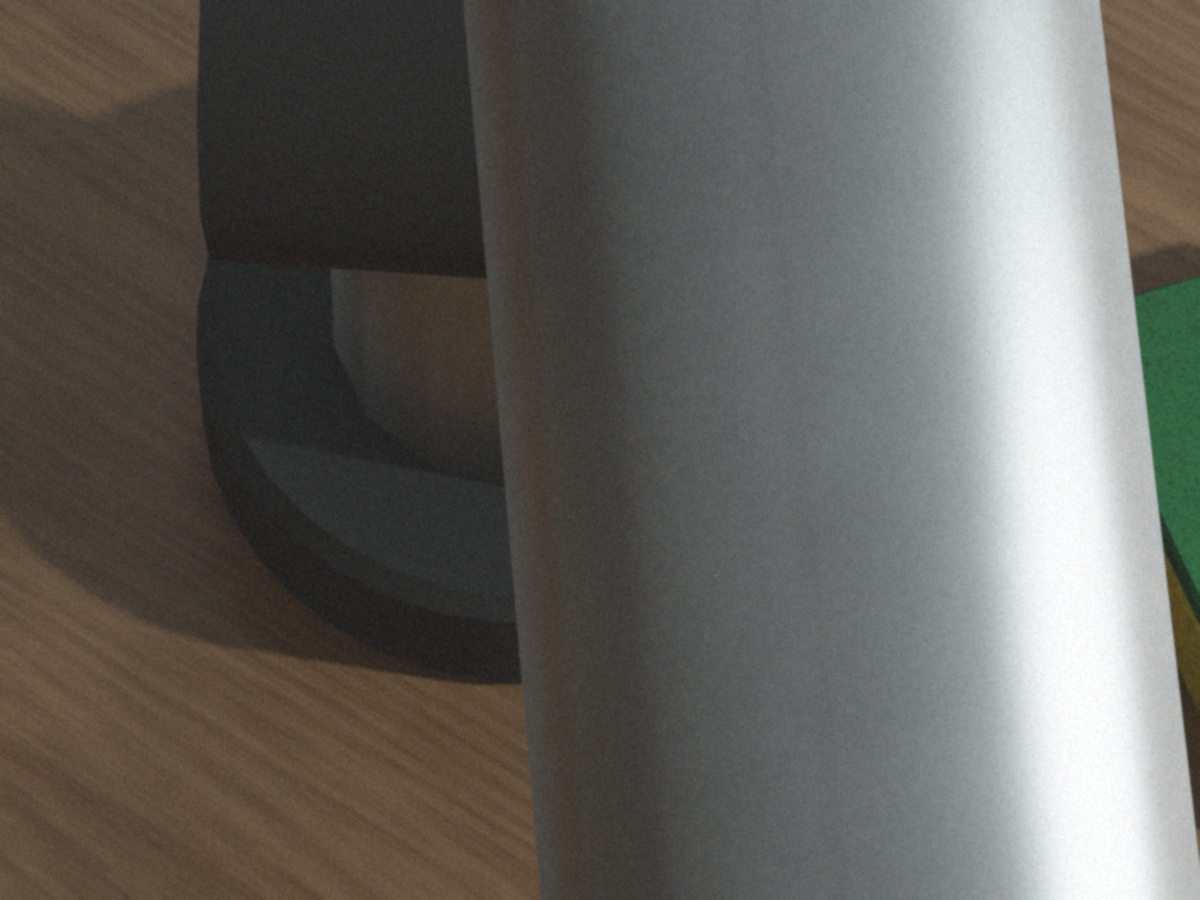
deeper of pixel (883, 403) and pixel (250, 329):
Pixel (250, 329)
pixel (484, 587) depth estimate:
31.5 inches
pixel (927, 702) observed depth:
17.8 inches
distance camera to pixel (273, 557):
32.5 inches
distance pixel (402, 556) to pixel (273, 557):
1.5 inches
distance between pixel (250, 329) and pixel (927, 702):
15.5 inches
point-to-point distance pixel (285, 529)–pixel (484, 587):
1.7 inches
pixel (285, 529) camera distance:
31.8 inches
